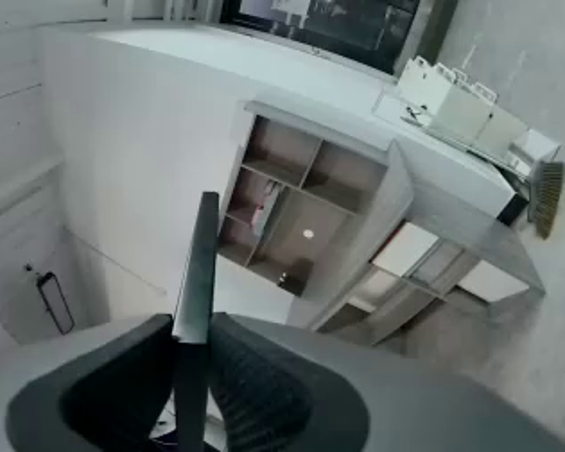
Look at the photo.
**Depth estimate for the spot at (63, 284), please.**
Around 243.8 centimeters.

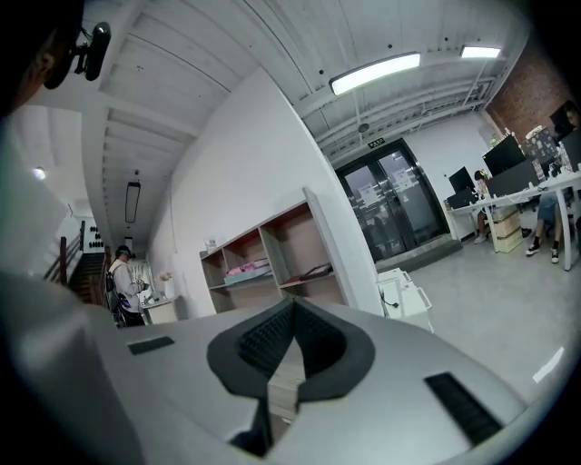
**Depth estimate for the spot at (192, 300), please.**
Around 122.0 centimeters.

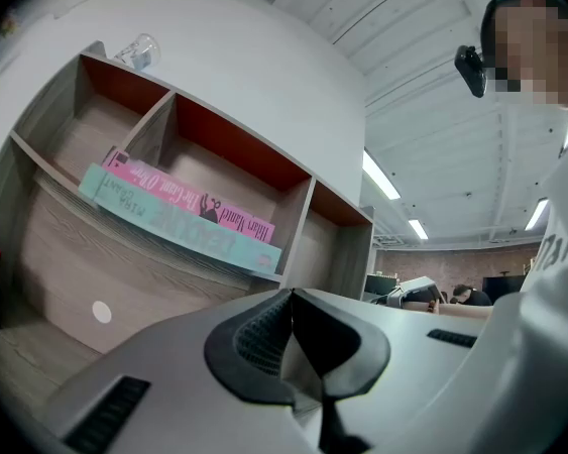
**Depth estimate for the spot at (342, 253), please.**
Around 45.3 centimeters.

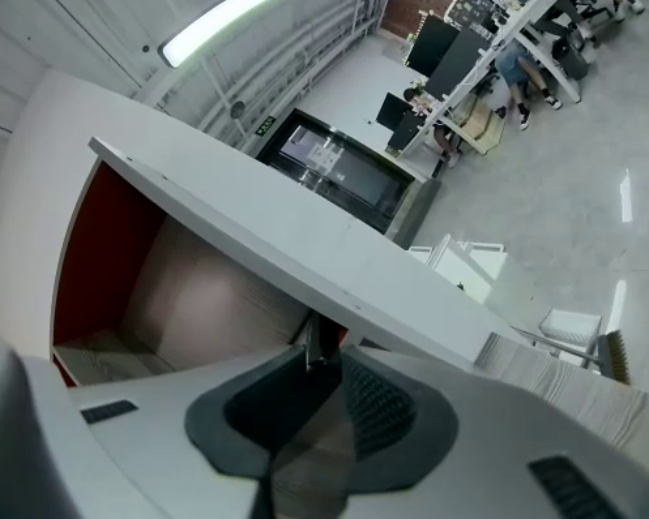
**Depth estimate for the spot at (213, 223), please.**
Around 11.0 centimeters.

